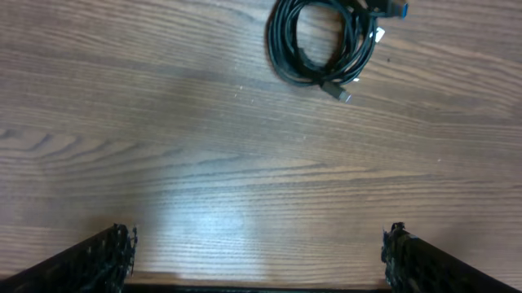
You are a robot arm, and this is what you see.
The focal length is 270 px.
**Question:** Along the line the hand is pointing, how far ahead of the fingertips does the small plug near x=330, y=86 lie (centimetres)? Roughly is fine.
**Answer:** Approx. 18 centimetres.

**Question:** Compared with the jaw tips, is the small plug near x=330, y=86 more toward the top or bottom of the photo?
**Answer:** The small plug near x=330, y=86 is closer to the top edge than the jaw tips.

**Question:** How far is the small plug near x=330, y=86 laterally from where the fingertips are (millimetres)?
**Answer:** Probably 65 millimetres to the right.

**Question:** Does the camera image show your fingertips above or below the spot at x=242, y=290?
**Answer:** In the camera image, the fingertips are above the spot at x=242, y=290.

